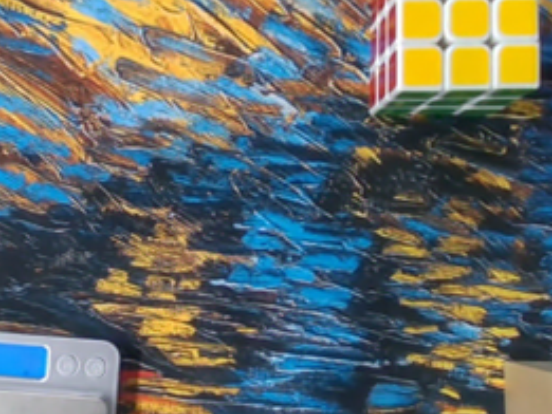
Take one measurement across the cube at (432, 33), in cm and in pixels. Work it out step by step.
Physical size: about 6.6 cm
Edge pixels: (371, 33), (538, 33)
Size in the image = 538 - 371 = 167 px
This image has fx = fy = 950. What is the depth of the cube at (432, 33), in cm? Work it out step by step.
Depth = focal length * physical size / size in the image = 950 * 6.6 / 167 = 37.5 cm
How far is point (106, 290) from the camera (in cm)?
42.4
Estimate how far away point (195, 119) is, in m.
0.426
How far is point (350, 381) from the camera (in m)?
0.422
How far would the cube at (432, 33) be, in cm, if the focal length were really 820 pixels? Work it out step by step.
Depth = focal length * physical size / size in the image = 820 * 6.6 / 167 = 32.4 cm
